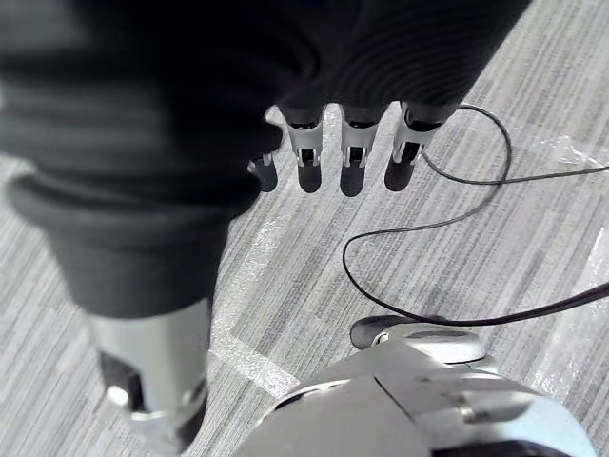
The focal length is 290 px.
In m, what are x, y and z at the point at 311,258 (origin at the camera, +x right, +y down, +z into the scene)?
(0.031, 0.039, 0.596)

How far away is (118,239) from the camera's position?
55mm

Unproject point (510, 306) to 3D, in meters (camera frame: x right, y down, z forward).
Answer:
(0.377, 0.117, 0.506)

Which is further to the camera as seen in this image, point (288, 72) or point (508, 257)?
point (508, 257)

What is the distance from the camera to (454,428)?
0.129 m

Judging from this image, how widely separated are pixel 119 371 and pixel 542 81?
778 mm

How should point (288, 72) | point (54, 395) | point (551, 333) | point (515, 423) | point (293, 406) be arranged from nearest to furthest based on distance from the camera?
point (288, 72), point (515, 423), point (293, 406), point (551, 333), point (54, 395)

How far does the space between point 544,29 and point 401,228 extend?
1.613ft

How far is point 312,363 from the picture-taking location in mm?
562

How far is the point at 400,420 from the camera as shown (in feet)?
0.466

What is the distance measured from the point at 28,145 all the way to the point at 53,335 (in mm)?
888

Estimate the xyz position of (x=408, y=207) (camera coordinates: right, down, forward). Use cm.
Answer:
(22.0, -6.4, 56.7)

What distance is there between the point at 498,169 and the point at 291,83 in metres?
0.616

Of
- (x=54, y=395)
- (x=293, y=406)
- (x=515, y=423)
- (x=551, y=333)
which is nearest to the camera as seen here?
(x=515, y=423)

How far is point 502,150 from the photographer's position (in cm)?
54.3

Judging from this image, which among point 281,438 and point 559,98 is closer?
point 281,438

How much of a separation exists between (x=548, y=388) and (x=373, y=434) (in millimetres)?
536

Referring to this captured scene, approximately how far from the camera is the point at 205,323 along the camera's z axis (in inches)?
2.92

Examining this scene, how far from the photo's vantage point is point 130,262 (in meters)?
0.058

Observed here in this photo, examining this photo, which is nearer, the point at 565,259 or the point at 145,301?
the point at 145,301

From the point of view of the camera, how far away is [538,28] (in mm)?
560

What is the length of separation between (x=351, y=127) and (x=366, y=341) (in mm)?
454

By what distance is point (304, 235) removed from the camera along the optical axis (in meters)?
0.607
